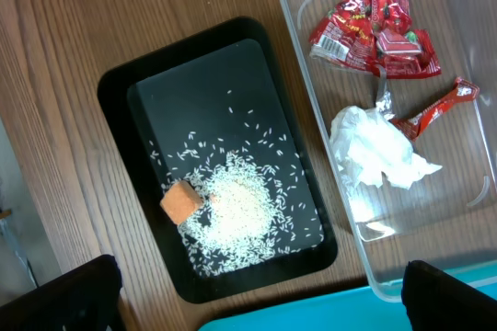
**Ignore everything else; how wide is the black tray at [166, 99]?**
0.189 m

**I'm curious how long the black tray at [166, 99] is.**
0.274 m

